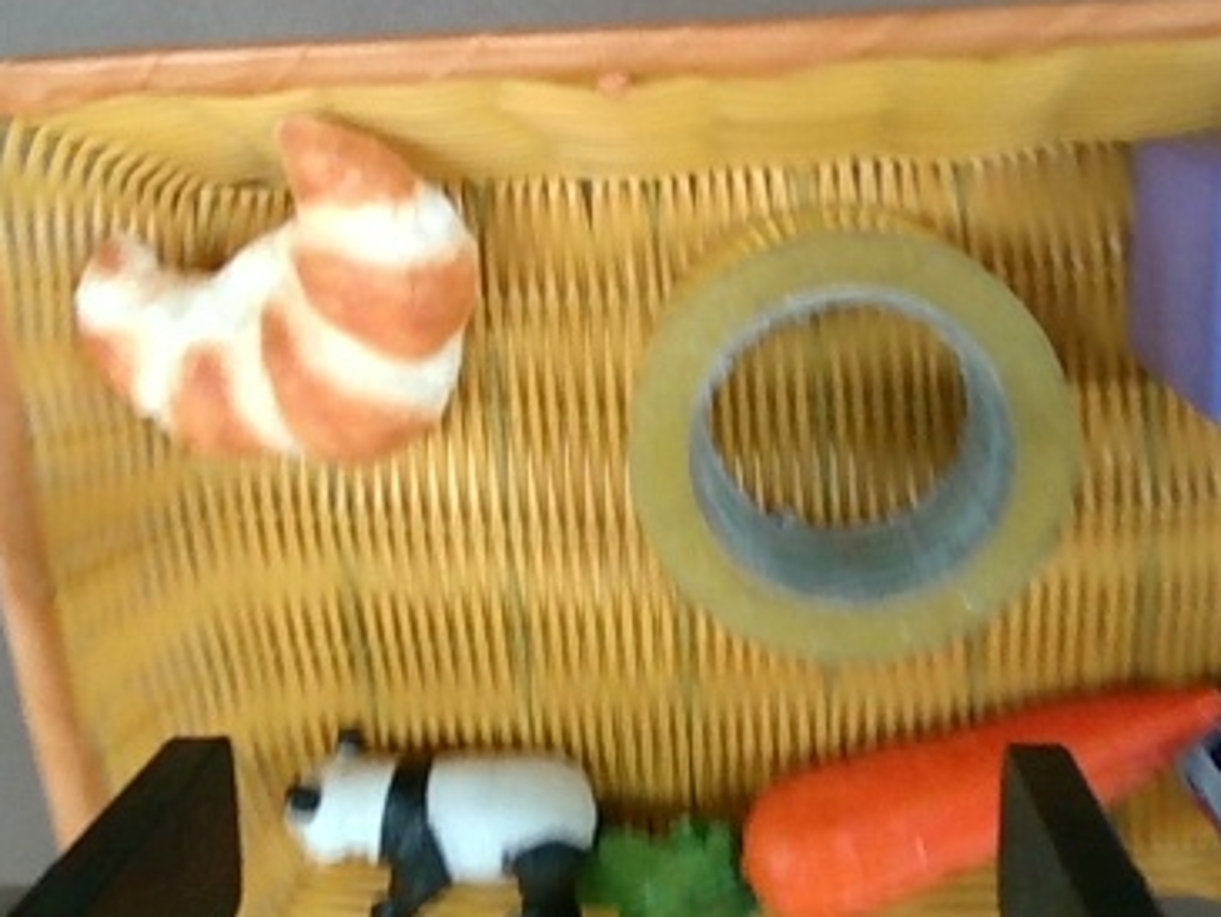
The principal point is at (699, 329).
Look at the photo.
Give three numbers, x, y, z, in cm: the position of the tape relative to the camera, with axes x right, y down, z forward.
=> [5.1, 6.6, 33.6]
